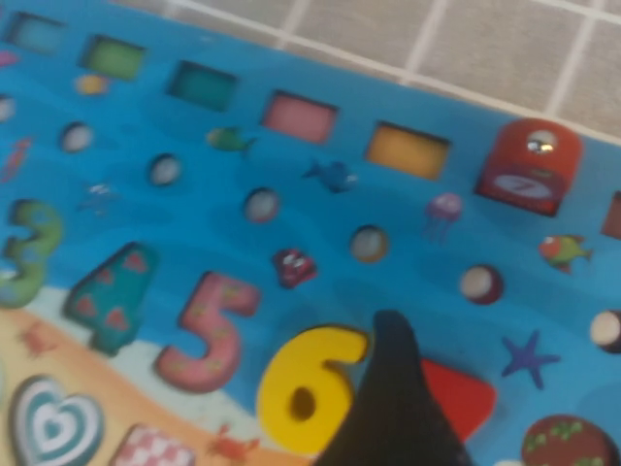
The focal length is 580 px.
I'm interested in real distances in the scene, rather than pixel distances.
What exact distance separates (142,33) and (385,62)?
0.092 meters

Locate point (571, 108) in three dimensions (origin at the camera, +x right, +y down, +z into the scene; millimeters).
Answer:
(86, -42, 190)

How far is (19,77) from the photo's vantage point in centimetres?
23.0

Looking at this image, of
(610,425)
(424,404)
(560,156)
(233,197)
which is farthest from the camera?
(233,197)

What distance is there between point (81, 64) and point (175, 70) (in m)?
0.039

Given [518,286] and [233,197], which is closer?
[518,286]

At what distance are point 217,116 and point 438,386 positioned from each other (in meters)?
0.149

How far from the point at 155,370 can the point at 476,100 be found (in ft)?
0.460

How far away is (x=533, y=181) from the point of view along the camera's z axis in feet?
0.521

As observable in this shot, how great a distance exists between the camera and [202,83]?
21.2 cm

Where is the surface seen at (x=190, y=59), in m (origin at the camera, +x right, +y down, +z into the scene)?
(-0.041, -0.066, 0.214)

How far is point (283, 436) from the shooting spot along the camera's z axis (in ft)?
0.582

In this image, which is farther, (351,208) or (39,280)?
(39,280)

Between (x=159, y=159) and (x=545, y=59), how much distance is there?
0.135 m

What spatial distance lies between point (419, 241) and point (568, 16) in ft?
0.297

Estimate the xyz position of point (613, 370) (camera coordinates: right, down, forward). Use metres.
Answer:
(0.090, 0.038, 0.172)

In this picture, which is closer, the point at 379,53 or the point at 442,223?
the point at 442,223

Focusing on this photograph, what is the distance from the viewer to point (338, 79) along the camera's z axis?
0.661 ft

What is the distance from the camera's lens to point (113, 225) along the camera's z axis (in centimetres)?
20.9

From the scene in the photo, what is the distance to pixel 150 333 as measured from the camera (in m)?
0.200

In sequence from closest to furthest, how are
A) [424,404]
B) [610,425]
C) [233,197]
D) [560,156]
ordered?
[424,404], [560,156], [610,425], [233,197]

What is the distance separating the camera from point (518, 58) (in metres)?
0.196

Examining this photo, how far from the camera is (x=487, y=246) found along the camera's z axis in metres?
0.182
